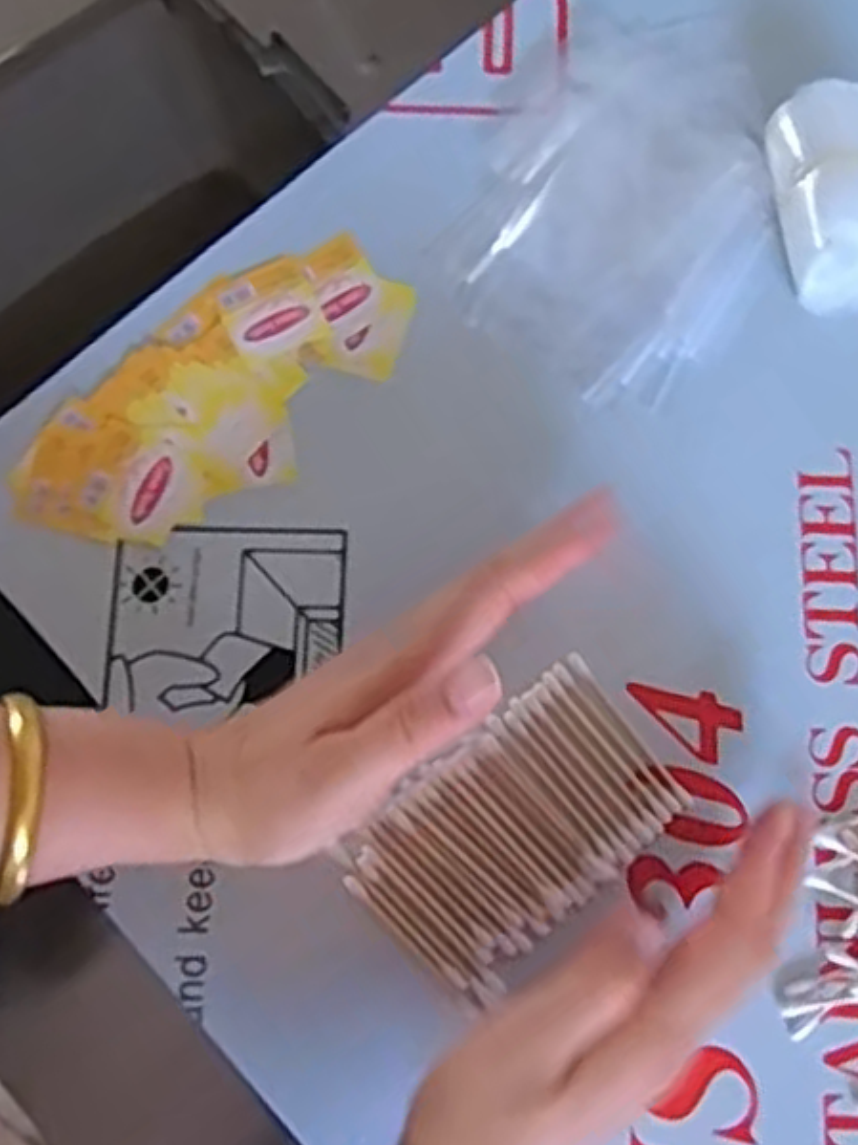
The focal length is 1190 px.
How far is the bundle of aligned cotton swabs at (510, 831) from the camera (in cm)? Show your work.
Endpoints: (395, 941), (632, 730)
Physical size ≈ 11.8 cm
Apparent size = √((632 - 395)² + (941 - 730)²) = 317 px
Distance from the camera = focal length × physical size / apparent size = 1190 × 11.8 / 317 = 44.3 cm
